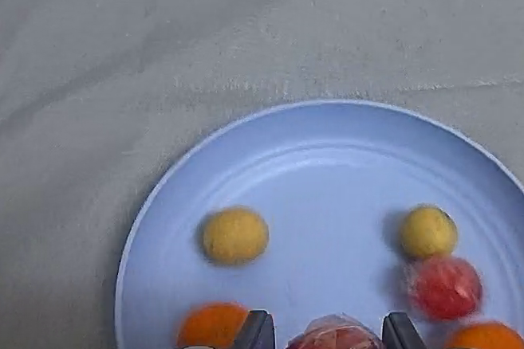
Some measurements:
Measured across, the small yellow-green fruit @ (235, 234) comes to 3 cm.
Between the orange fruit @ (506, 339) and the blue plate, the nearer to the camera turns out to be the orange fruit.
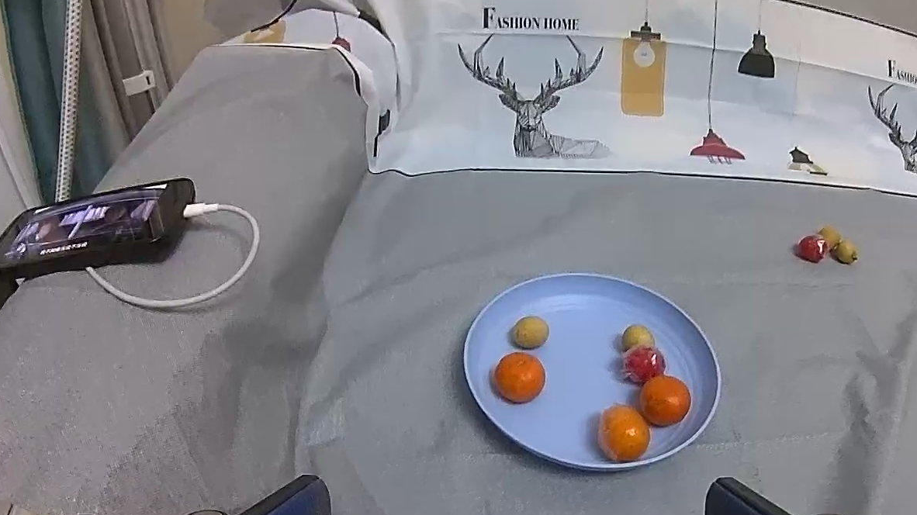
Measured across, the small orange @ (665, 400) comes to 4 cm.
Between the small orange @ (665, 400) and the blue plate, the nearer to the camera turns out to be the small orange.
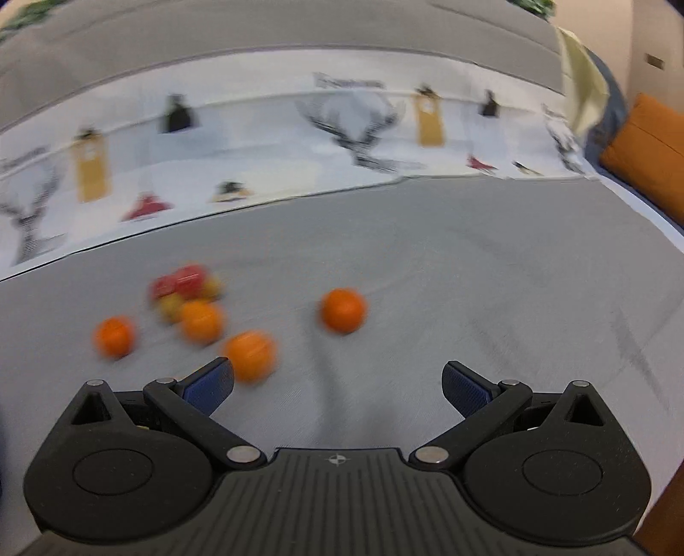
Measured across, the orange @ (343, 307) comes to 4 cm.
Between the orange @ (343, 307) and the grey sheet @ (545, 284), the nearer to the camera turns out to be the orange.
